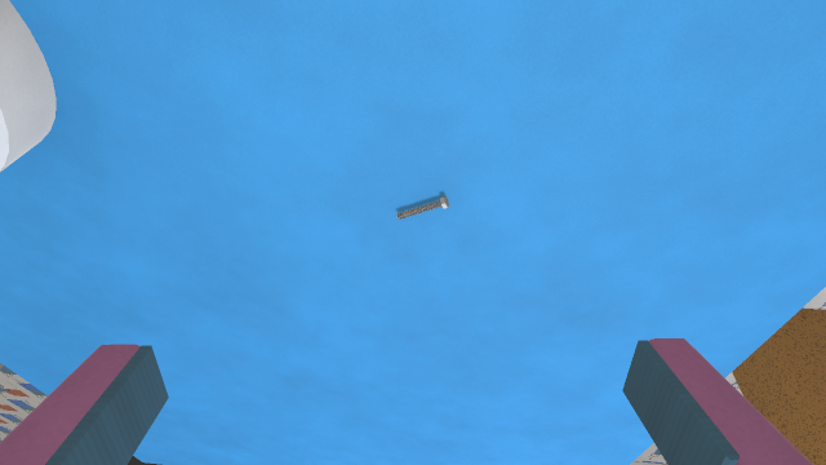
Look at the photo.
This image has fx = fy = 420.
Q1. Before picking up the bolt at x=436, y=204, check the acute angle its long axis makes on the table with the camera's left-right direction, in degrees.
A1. 26 degrees.

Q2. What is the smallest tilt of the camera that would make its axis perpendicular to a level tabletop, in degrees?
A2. 45 degrees.

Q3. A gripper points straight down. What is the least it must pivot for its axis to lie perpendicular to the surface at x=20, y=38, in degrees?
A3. 90 degrees.

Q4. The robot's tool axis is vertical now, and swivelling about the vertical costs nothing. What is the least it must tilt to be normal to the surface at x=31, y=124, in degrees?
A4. 90 degrees.

